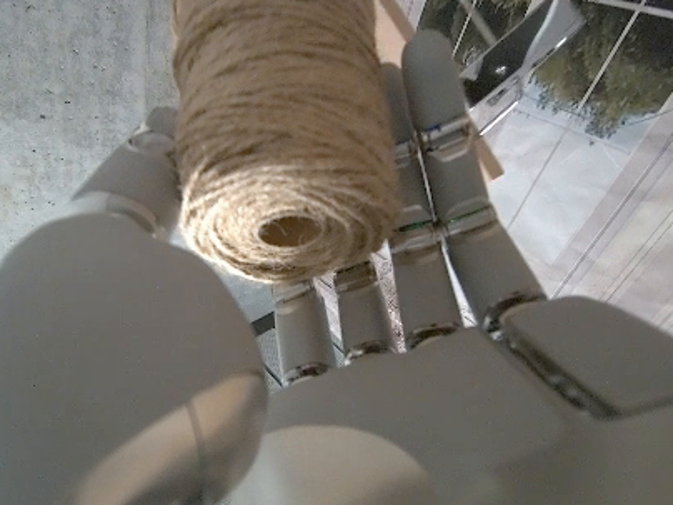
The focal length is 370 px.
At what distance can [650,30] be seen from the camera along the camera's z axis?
0.478 metres

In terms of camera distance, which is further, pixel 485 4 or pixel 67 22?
pixel 67 22

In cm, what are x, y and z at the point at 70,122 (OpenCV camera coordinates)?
(-57.7, -25.8, 75.5)

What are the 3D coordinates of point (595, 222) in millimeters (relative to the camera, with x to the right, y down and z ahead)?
(337, -34, 534)

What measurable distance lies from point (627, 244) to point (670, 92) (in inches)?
6.43

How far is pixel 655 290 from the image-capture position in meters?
0.509

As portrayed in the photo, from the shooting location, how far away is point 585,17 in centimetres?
50.9

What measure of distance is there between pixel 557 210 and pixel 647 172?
3.82 inches

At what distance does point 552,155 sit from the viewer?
1.807 ft

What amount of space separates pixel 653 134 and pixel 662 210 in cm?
8.4

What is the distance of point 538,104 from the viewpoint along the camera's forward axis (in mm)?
551

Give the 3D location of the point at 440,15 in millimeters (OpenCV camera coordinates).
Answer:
(154, -332, 607)

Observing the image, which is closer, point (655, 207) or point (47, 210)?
point (655, 207)

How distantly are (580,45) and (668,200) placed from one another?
0.669ft

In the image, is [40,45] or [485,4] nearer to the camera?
[485,4]

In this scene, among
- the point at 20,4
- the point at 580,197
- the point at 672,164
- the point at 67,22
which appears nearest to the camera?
the point at 672,164

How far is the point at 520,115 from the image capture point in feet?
1.859

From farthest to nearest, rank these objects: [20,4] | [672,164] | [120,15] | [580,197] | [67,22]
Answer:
[120,15] > [67,22] > [20,4] > [580,197] > [672,164]

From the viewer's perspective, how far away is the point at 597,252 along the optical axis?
0.538 meters

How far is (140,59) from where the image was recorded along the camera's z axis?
2.660 ft

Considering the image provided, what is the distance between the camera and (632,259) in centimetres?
51.8

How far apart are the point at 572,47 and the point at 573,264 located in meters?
0.259

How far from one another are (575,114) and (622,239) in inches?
6.29
